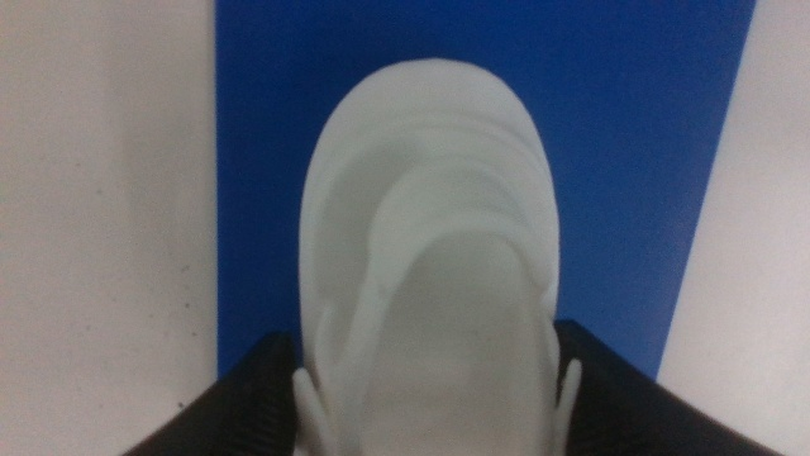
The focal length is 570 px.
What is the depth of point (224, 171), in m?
0.12
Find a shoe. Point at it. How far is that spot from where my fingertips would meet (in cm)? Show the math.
Where the fingertips would meet: at (429, 368), depth: about 11.9 cm
Shoe: at (425, 379), depth: about 12.7 cm
Forward = object depth - fingertip depth = 12.7 - 11.9 = 0.8 cm
Right of the fingertips: about 0.0 cm
Down from the fingertips: about 0.4 cm
Straight-line distance = sqrt(forward^2 + right^2 + down^2) = sqrt(0.8^2 + 0.0^2 + 0.4^2) = 0.9 cm
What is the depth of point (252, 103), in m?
0.11
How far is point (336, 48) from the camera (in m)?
0.11
